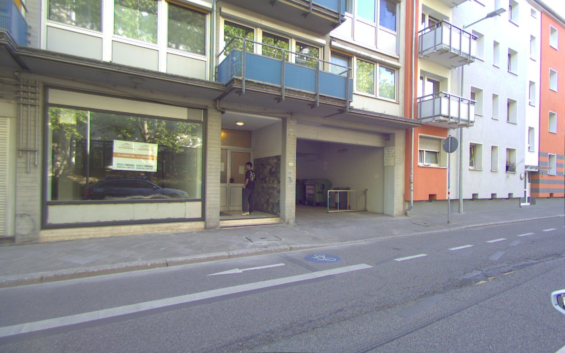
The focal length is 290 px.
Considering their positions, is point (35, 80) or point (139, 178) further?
point (139, 178)

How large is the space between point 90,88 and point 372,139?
9.94 metres

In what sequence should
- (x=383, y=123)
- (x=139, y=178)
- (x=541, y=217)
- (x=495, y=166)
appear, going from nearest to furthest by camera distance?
(x=383, y=123), (x=541, y=217), (x=495, y=166), (x=139, y=178)

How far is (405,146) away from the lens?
12.3 meters

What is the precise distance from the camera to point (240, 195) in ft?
32.2

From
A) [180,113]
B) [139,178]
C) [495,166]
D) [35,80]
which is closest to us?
[35,80]

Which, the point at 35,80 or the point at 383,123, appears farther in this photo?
the point at 383,123

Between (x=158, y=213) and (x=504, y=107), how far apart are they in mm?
19813

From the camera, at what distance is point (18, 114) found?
610 cm

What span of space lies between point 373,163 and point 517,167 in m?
10.8

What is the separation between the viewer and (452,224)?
10.3 meters

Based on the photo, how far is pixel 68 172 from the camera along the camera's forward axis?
35.5 feet

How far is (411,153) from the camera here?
12.4m

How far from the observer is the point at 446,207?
14.1 meters

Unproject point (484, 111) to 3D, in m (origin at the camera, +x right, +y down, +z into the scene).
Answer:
(10.63, -3.47, 15.45)

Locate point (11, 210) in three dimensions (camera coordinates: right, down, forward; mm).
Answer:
(-5779, 641, 6131)

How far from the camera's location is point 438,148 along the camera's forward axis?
13889 mm

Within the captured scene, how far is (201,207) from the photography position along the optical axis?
823cm

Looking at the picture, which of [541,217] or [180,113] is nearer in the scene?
[180,113]

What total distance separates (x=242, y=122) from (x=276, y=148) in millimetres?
1710

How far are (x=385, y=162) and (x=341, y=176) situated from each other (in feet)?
9.88

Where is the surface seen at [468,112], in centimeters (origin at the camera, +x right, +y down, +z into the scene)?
(802, -278, 1265)

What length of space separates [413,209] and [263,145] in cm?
729
